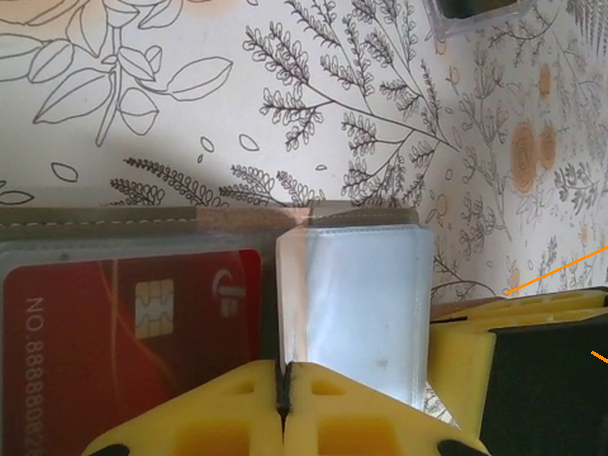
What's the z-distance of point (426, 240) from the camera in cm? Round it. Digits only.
16
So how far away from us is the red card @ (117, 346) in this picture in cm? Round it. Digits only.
9
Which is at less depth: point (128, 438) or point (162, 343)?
point (128, 438)
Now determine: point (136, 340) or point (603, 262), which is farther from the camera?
point (603, 262)
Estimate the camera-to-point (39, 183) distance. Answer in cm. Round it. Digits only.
9
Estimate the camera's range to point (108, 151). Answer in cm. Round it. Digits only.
10
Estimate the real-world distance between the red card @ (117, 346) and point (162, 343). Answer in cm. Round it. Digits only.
1
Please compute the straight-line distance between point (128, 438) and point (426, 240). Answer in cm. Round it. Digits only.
12
